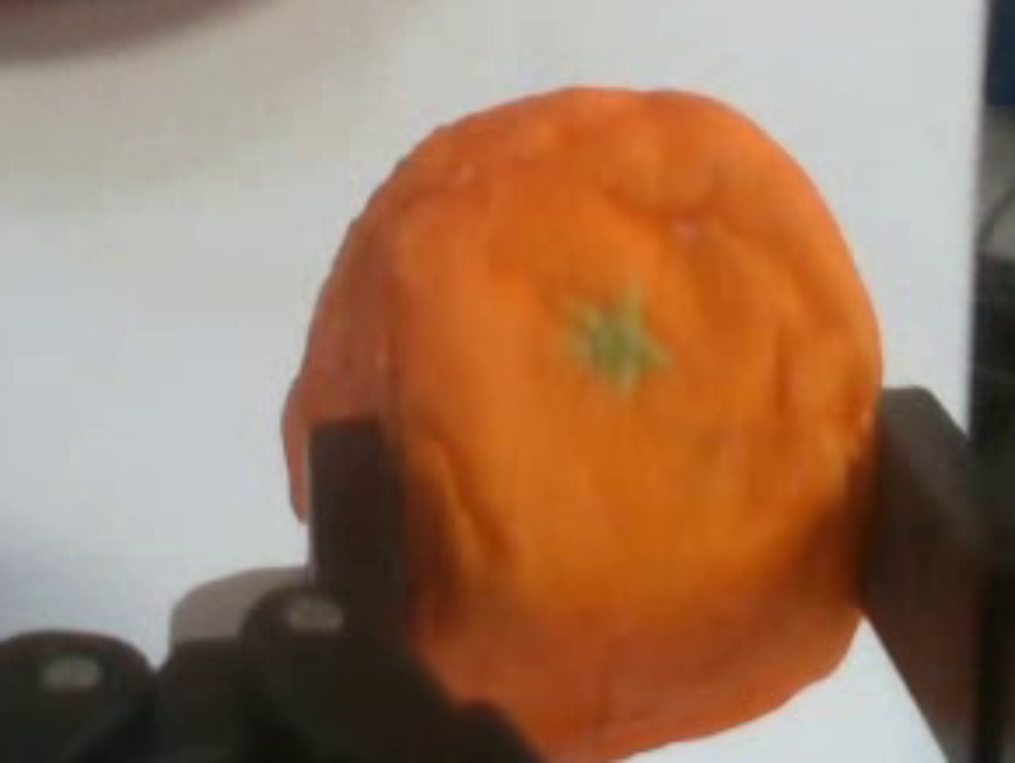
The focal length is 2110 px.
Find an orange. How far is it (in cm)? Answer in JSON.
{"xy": [600, 316], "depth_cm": 17.7}
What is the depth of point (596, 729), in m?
0.177
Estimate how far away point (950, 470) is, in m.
0.164
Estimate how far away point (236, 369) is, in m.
0.377
